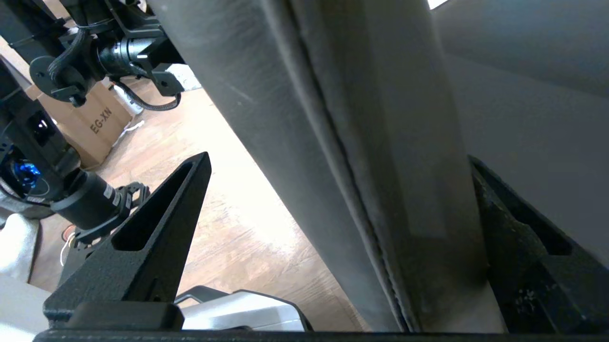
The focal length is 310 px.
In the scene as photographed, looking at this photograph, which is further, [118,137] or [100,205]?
[118,137]

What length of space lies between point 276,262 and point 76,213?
0.53 metres

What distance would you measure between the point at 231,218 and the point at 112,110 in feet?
5.08

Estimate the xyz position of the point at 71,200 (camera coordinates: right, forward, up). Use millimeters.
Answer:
(-400, 518, -50)

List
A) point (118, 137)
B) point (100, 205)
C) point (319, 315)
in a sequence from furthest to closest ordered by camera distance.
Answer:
point (118, 137)
point (319, 315)
point (100, 205)

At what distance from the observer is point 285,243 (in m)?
0.95

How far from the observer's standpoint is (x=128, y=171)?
5.514ft

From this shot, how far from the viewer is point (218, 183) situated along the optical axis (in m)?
1.29

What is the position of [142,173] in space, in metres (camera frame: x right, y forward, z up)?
(-0.857, 1.600, -0.008)

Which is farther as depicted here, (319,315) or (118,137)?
(118,137)

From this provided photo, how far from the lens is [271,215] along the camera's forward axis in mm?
1054

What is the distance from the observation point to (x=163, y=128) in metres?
1.91

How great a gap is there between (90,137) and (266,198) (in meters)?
1.42

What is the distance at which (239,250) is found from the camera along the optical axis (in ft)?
3.28

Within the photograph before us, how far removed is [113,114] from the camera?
208.4cm

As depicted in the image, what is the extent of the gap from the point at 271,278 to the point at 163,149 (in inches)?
44.94

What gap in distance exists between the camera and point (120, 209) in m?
0.58

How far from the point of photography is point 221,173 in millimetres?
1332

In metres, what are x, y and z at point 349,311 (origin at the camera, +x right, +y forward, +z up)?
(0.106, 0.745, -0.342)

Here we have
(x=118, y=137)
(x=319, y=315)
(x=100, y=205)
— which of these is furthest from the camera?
(x=118, y=137)

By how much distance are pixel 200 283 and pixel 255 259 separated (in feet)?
0.63

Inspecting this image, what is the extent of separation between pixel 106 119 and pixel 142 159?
22.12 inches

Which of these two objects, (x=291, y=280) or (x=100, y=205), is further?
(x=291, y=280)
